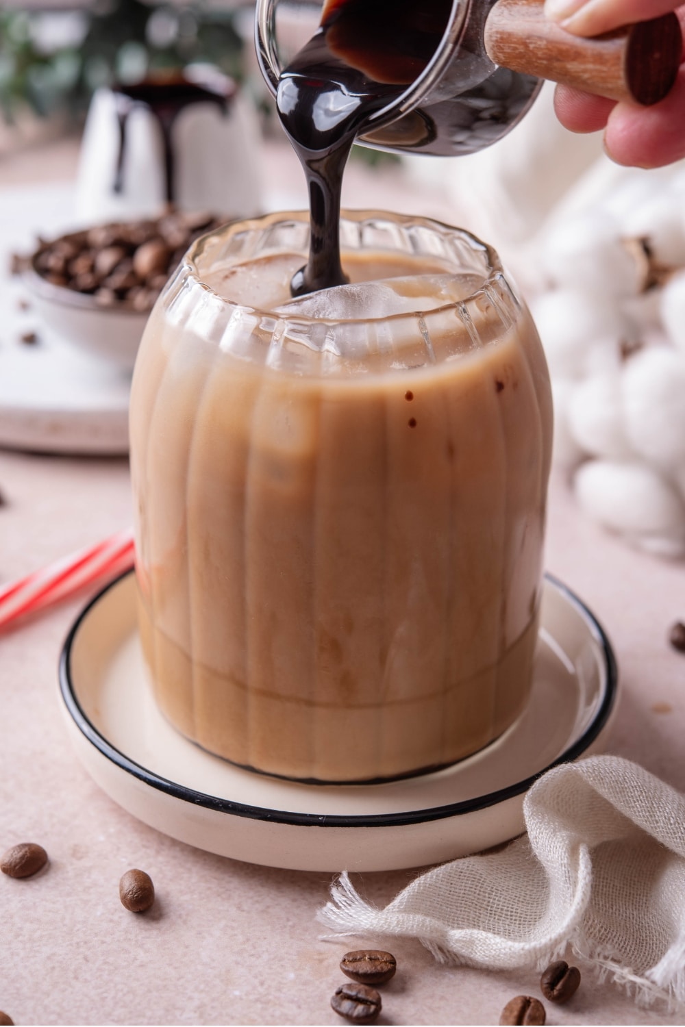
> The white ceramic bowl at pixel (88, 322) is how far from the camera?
Approximately 48.9 cm.
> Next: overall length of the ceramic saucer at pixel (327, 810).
It comes to about 10.1 cm.
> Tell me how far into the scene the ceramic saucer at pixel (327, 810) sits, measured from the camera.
Approximately 33.7 cm.
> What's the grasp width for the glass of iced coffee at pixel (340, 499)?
Around 7.5 cm across.
